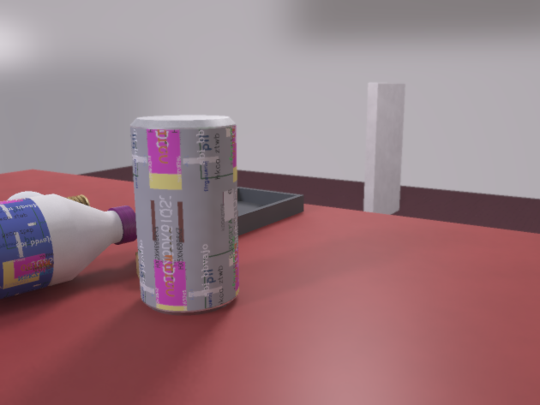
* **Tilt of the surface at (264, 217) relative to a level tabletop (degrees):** 90°
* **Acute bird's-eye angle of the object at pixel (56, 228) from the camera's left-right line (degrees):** 45°
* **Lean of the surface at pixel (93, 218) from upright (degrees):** 34°
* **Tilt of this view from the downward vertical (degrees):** 78°
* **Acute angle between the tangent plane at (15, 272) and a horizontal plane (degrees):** 76°
